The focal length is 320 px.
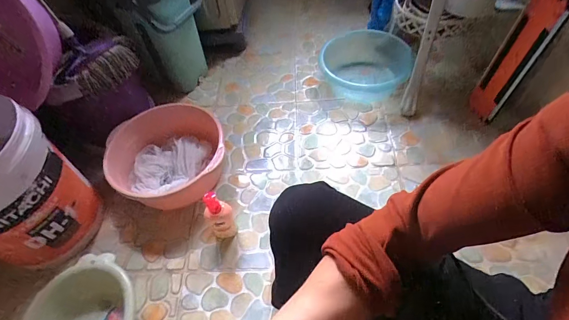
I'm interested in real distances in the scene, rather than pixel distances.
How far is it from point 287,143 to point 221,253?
1.309ft

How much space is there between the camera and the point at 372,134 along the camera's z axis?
1.026 m

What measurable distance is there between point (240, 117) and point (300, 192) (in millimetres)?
696

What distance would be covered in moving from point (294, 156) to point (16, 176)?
2.198 feet

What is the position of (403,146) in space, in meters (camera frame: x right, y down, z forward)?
(0.368, -0.041, 0.988)

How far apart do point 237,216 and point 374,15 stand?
2.785 feet

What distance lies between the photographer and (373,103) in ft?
3.565

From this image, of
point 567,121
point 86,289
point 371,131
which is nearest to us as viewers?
point 567,121

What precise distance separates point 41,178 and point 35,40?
30.3cm

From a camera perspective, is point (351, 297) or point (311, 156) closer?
point (351, 297)

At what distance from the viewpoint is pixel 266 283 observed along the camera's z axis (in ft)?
2.551

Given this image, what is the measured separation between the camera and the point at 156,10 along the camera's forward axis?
90.5 centimetres

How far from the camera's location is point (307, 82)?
115.2 centimetres

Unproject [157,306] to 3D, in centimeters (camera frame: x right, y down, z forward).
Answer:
(-30.3, 34.9, 76.2)

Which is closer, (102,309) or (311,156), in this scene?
(102,309)

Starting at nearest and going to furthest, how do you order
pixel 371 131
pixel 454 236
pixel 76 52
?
1. pixel 454 236
2. pixel 76 52
3. pixel 371 131

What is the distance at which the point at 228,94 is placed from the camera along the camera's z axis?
3.761ft

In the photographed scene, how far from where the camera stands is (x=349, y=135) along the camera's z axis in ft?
3.409

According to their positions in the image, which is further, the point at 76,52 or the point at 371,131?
the point at 371,131

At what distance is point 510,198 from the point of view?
0.244 metres

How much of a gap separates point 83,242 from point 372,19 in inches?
44.19

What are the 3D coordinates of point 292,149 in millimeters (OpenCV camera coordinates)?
(24, -33, 1009)

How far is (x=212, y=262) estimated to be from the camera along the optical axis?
0.820 m
